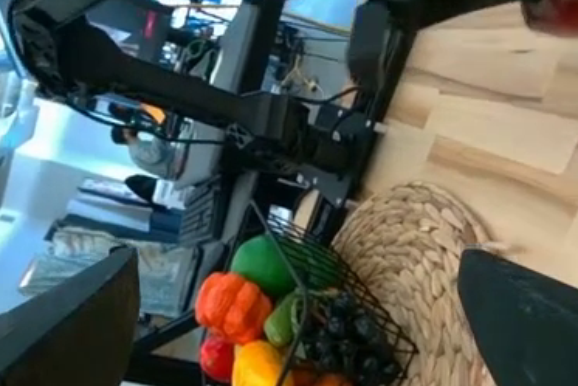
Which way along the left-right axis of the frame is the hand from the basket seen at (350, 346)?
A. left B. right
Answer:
A. left
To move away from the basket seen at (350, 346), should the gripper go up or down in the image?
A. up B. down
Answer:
A. up
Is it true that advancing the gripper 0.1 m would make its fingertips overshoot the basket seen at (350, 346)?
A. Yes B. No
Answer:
B. No
